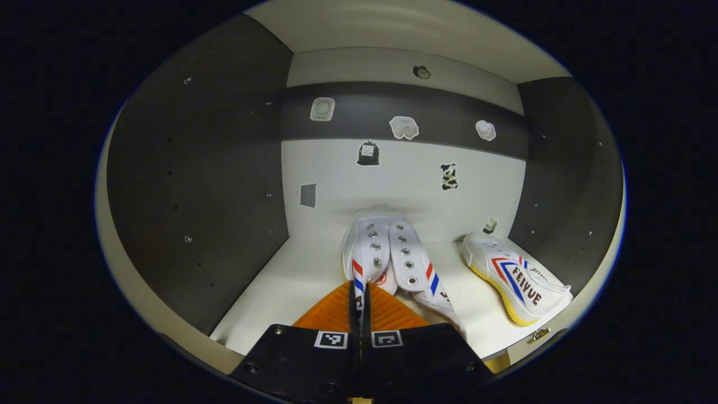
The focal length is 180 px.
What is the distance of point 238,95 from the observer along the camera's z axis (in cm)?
12.7

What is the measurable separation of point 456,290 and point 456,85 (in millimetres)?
349

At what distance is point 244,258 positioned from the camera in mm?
178

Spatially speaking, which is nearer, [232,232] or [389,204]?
[232,232]

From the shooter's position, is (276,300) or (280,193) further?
(280,193)

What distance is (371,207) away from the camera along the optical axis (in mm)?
287

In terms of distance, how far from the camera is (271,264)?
23.3 cm

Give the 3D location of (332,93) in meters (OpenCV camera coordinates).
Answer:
(-0.038, -0.186, 0.215)

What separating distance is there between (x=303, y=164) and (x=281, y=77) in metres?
0.177

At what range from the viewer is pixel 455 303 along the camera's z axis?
0.526ft

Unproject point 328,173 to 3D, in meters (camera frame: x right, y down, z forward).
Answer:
(-0.045, -0.054, 0.267)

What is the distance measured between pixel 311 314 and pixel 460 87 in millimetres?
367

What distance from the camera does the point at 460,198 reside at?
0.272 meters

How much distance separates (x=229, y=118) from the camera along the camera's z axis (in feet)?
0.421

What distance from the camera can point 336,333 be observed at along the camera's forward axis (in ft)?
0.205

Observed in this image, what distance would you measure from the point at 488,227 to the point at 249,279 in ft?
1.396

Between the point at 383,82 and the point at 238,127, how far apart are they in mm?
210

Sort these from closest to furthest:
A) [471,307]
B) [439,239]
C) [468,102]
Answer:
[471,307]
[468,102]
[439,239]

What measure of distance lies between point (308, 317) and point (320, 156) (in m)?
0.236

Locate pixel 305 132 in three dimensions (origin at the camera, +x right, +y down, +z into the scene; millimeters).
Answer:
(-78, -124, 241)

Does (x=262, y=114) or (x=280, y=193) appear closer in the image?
(x=262, y=114)

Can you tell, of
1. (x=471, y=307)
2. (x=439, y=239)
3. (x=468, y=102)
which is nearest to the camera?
(x=471, y=307)

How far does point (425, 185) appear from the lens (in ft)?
0.878
